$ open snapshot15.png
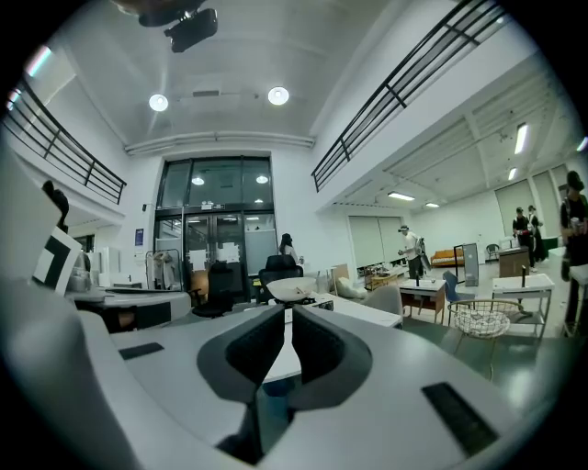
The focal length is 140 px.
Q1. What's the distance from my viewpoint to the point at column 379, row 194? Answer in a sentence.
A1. That's 3.30 metres.

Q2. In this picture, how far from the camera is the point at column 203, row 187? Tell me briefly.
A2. Maybe 3.52 metres.

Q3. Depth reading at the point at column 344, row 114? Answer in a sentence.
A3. Its depth is about 2.44 metres.

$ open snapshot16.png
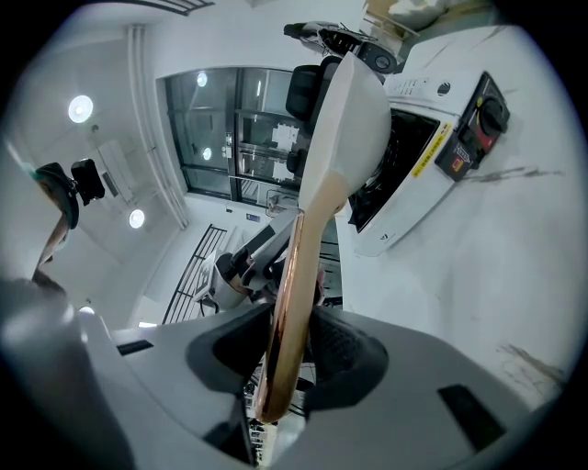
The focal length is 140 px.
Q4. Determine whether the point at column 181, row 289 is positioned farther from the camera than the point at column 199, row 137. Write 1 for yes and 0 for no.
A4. 1

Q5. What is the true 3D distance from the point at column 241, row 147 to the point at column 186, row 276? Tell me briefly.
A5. ~3.87 metres

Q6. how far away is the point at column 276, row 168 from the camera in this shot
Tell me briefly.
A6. 3.17 metres.

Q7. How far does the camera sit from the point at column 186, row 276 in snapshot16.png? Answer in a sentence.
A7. I'd estimate 3.48 metres.

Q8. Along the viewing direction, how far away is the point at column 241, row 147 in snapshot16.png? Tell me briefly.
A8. Approximately 2.80 metres.

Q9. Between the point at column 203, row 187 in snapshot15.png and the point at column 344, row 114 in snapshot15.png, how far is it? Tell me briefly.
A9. ~4.13 metres

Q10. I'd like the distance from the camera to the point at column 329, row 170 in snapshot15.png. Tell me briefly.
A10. 3.29 metres.

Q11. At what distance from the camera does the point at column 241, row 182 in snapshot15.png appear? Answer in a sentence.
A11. It's roughly 3.82 metres from the lens.

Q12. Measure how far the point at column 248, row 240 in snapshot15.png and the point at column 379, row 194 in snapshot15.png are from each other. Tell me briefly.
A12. Close to 3.78 metres.

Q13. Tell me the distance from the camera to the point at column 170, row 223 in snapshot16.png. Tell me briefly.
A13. Roughly 4.04 metres from the viewpoint.

